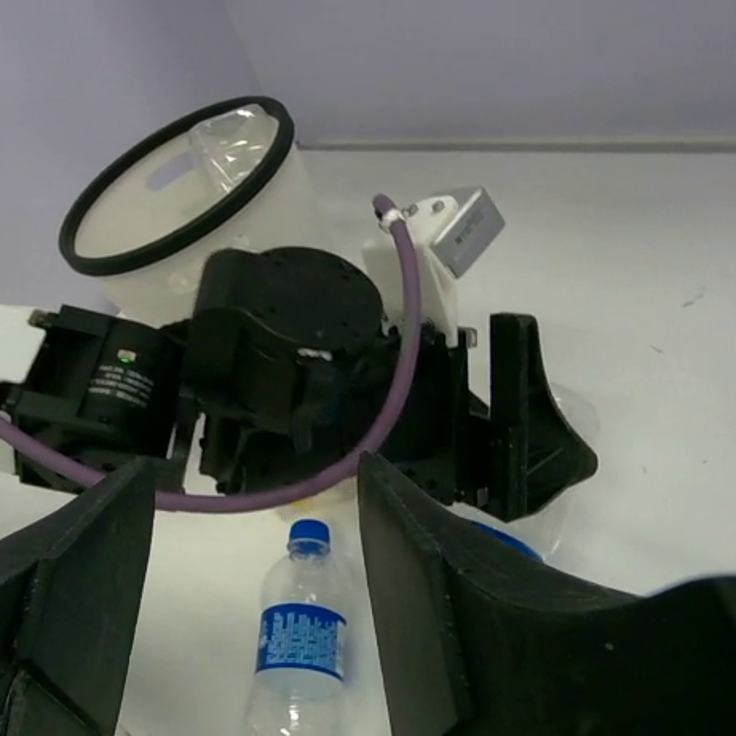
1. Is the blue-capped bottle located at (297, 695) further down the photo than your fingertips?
yes
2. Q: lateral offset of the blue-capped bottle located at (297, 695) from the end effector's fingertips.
1.7 cm right
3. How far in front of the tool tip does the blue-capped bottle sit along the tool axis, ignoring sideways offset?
1.7 cm
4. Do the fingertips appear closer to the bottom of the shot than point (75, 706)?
no
